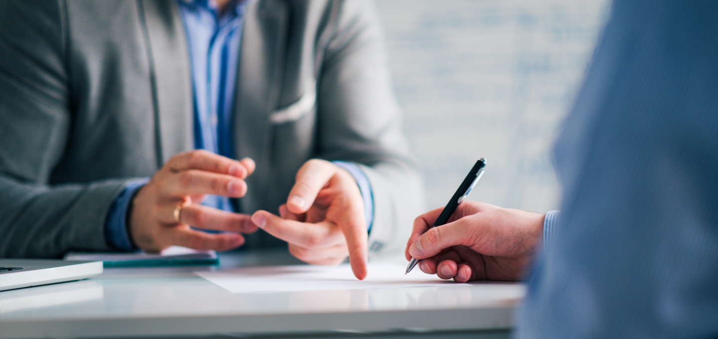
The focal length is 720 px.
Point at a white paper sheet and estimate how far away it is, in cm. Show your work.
Pixel: (317, 278)
Opposite edges: (197, 273), (461, 284)
Span in the image = sqrt((461 - 197)^2 + (284 - 273)^2) = 264 px
True span ≈ 25.8 cm
Depth = focal length * true span / span in the image = 720 * 25.8 / 264 = 70.4 cm
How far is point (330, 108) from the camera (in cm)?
119.7
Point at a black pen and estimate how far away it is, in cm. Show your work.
Pixel: (456, 200)
Opposite edges: (404, 273), (484, 159)
Span in the image = sqrt((484 - 404)^2 + (273 - 159)^2) = 139 px
True span ≈ 13.5 cm
Depth = focal length * true span / span in the image = 720 * 13.5 / 139 = 69.9 cm
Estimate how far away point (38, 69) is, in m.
1.04
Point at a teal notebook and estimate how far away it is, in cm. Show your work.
Pixel: (149, 257)
Opposite edges: (65, 257), (218, 257)
Span in the image = 218 - 65 = 153 px
True span ≈ 17.8 cm
Depth = focal length * true span / span in the image = 720 * 17.8 / 153 = 83.8 cm
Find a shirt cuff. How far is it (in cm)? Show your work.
Pixel: (120, 217)
Opposite edges: (114, 247), (131, 180)
Span in the image = sqrt((131 - 114)^2 + (247 - 180)^2) = 69 px
True span ≈ 8.5 cm
Depth = focal length * true span / span in the image = 720 * 8.5 / 69 = 88.7 cm
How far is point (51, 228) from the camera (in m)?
0.88
